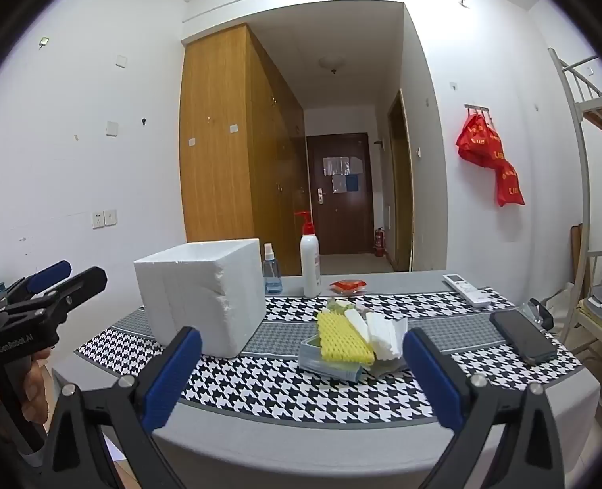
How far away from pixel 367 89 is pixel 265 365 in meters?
3.649

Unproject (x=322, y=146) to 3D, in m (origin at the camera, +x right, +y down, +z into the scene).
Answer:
(0.361, -1.648, 3.830)

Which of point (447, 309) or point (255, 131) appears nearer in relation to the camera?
point (447, 309)

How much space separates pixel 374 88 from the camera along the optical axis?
2.825 meters

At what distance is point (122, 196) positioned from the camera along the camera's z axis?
1.115 metres

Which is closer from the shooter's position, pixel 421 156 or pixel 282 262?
pixel 421 156

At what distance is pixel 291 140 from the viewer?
9.380ft

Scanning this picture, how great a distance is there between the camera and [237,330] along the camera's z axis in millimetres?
349

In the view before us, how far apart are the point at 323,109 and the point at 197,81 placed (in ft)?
8.933

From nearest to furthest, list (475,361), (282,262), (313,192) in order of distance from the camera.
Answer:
(475,361)
(282,262)
(313,192)

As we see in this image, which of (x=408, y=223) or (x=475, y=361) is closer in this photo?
(x=475, y=361)

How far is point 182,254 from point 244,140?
1305mm

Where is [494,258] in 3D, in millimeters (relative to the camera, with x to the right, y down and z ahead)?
(1291, 72, 1247)

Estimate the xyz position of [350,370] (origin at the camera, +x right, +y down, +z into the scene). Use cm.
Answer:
(6.1, 15.4, 26.6)

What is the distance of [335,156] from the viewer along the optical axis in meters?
3.830

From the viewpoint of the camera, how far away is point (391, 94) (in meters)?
2.279

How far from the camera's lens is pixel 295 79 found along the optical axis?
8.604ft

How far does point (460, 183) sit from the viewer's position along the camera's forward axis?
1.225 m

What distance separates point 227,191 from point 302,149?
89.53 inches

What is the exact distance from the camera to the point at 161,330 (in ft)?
1.160

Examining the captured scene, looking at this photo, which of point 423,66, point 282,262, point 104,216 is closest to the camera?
point 104,216

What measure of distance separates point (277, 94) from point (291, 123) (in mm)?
683

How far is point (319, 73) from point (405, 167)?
5.139 feet
